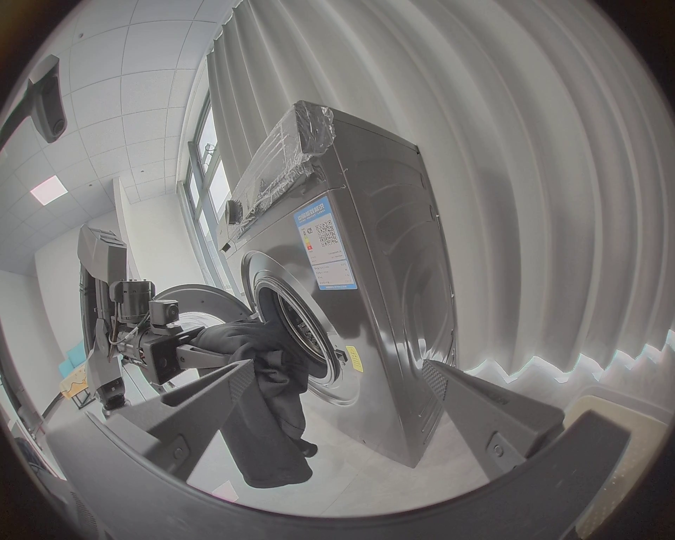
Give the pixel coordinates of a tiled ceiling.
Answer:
(120, 84)

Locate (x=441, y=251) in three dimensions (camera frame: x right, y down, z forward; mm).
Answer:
(271, -48, 441)

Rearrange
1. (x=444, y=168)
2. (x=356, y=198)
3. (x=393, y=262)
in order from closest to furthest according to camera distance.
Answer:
1. (x=356, y=198)
2. (x=393, y=262)
3. (x=444, y=168)

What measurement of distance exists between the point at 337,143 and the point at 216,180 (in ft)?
8.566

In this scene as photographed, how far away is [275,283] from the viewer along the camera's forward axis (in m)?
0.369

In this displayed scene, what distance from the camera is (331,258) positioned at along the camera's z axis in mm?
216

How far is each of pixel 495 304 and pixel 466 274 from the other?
176 millimetres

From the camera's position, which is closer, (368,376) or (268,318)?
(368,376)

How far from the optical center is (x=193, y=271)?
3131mm

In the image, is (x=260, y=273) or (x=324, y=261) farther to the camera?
(x=260, y=273)

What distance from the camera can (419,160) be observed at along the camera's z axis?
1.377 ft

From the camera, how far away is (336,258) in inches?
8.33

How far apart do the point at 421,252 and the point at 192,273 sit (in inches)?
164.69

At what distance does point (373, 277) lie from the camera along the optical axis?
0.713 feet

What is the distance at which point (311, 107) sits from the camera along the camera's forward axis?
0.171 metres

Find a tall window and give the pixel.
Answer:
(210,194)

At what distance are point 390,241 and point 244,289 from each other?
49.4cm

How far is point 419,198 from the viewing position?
1.219ft

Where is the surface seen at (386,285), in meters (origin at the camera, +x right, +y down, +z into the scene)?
(0.063, 0.021, 0.234)
